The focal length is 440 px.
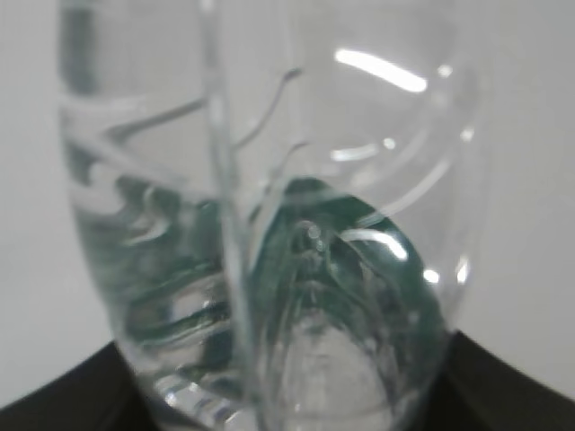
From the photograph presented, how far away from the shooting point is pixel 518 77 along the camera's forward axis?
25.0 cm

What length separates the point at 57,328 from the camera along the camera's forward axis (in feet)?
0.927

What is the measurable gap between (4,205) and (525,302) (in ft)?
1.033

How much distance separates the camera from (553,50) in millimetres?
239

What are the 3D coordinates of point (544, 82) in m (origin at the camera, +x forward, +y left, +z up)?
(0.240, -0.138, 0.063)

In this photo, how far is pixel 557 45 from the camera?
0.239 meters

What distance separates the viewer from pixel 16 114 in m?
0.298

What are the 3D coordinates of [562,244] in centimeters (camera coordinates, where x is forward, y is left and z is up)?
(22.8, -14.0, -2.4)

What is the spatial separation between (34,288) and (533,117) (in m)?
0.317

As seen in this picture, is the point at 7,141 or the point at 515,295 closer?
the point at 515,295

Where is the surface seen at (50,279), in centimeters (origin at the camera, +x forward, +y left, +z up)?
(28.6, 15.4, -5.2)

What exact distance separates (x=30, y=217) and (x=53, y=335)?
78mm

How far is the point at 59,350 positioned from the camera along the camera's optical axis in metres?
0.281

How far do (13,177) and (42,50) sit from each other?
100mm

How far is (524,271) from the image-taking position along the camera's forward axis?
0.234m

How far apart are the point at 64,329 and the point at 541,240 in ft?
0.936

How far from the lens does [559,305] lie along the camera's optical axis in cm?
22.6

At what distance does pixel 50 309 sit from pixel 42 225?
5.4cm

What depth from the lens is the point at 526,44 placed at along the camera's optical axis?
0.247 meters

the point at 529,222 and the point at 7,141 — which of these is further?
the point at 7,141

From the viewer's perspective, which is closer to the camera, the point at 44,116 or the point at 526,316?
the point at 526,316
